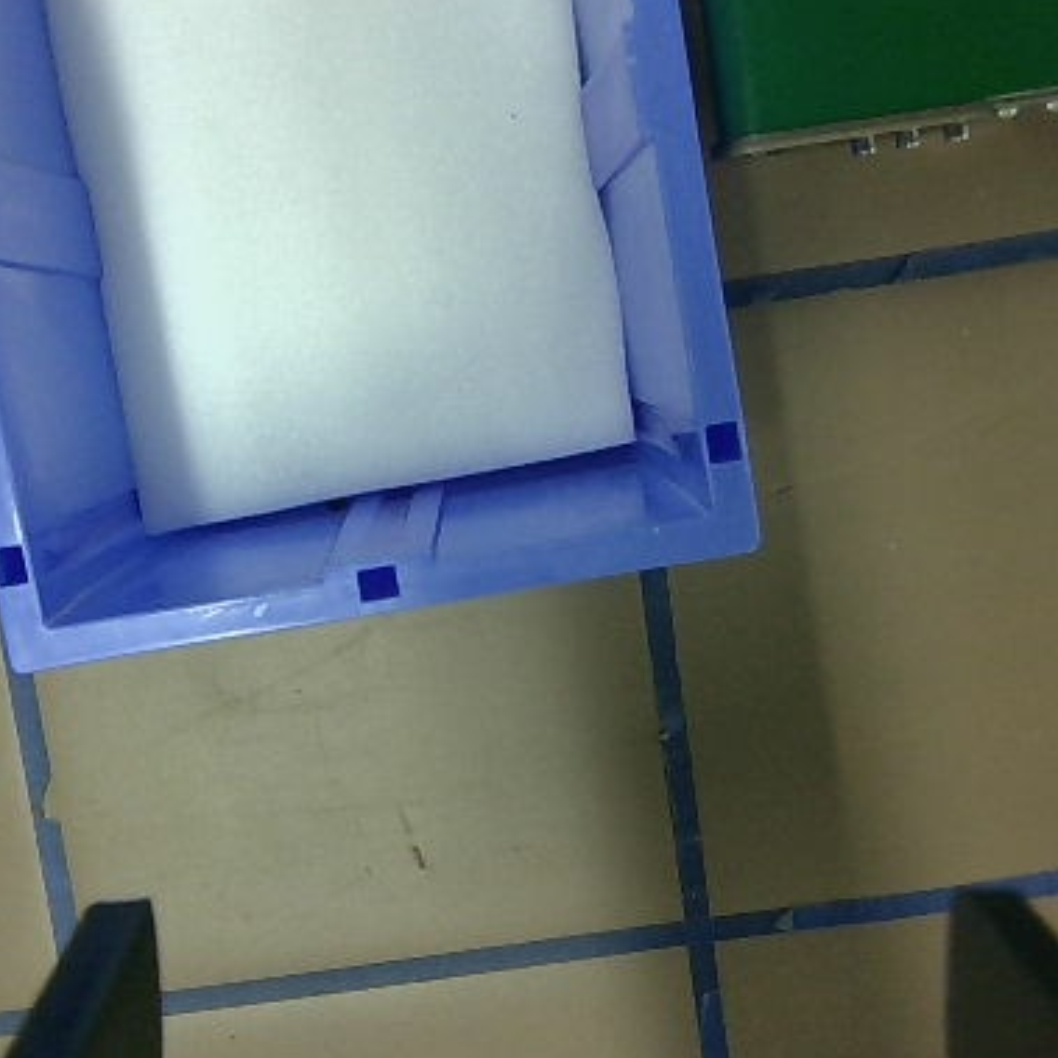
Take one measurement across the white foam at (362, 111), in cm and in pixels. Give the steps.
Physical size ≈ 17.6 cm
Edges: (78, 162), (576, 74)
Size in the image = √((576 - 78)² + (162 - 74)²) = 506 px
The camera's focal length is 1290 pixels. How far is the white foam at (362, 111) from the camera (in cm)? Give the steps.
Depth = focal length · physical size / size in the image = 1290 · 17.6 / 506 = 44.9 cm
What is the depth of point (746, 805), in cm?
51.5
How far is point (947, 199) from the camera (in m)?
0.479
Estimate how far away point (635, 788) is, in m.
0.515
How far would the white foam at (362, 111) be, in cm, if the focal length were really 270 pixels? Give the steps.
Depth = focal length · physical size / size in the image = 270 · 17.6 / 506 = 9.4 cm
